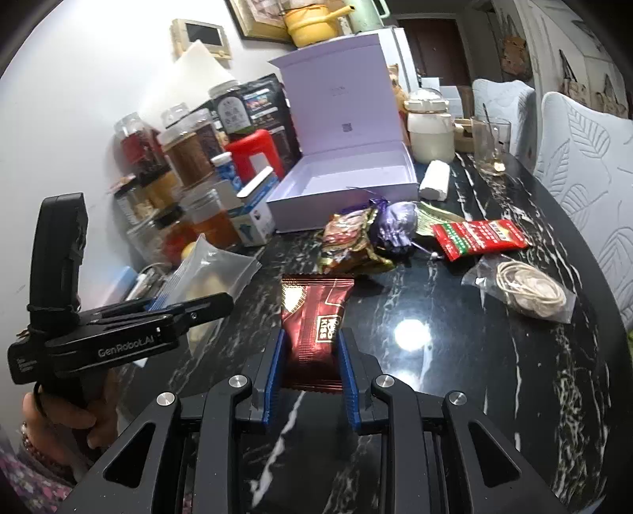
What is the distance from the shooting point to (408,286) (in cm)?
23.5

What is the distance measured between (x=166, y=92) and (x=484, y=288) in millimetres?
694

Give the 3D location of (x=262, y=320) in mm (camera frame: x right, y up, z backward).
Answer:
(-53, -55, -259)

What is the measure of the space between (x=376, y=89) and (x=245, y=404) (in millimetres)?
523

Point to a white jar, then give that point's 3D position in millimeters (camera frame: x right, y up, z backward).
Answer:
[431,126], at (225, 271, -362)

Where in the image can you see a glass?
(491, 146)

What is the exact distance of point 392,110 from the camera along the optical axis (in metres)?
0.390

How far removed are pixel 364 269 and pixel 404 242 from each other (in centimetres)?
5.4

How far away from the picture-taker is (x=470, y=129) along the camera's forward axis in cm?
40.0

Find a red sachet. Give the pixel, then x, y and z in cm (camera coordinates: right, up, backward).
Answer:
(477, 237), at (18.6, 3.6, -22.7)

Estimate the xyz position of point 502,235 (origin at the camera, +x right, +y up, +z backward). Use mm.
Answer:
(227, 41, -223)

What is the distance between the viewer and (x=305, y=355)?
11.3 centimetres

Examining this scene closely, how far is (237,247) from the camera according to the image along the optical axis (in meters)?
0.384

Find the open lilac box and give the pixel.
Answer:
(340,186)

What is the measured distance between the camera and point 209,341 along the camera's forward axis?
256 mm

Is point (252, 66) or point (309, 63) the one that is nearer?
point (309, 63)

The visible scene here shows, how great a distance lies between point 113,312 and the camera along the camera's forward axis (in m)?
0.144

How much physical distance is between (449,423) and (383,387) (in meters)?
0.026

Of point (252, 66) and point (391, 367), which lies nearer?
point (391, 367)

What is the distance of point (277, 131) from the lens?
0.474 metres

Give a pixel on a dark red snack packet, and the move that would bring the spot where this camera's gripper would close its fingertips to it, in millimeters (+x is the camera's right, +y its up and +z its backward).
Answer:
(312, 320), offset (-1, 10, 6)

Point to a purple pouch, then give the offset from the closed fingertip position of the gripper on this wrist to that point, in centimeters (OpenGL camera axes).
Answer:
[397, 225], offset (9.5, 8.6, -12.7)

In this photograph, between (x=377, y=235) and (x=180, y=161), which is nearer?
(x=377, y=235)
